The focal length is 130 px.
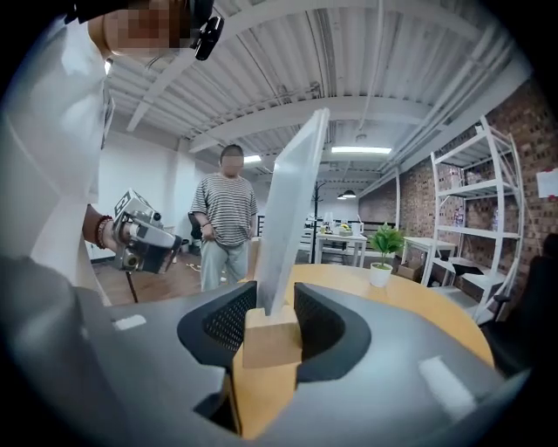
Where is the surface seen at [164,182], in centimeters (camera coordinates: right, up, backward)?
(-296.3, 99.1, -271.0)

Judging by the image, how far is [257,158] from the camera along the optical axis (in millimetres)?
3166

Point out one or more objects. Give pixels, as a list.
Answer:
- clear upright card (293, 202)
- small wooden block (272, 336)

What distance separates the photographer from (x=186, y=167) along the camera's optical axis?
9.975 ft

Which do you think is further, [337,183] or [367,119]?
[337,183]

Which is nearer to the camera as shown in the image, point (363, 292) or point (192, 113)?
point (363, 292)

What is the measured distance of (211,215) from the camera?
941mm

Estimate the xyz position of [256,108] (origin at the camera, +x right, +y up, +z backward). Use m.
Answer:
(-0.423, 2.139, -2.066)

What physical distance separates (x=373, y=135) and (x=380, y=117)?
123.7 cm

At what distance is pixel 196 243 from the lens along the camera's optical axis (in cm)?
350.2

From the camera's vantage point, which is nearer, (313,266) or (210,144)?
(313,266)

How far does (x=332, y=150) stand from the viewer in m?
2.444

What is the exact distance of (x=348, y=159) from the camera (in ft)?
10.988

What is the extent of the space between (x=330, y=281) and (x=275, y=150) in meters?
4.147

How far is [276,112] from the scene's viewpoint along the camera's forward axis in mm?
1993

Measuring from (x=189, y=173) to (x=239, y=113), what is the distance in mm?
2133

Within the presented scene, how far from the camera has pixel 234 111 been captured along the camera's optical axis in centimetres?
206.6

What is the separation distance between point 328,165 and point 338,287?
423.8cm
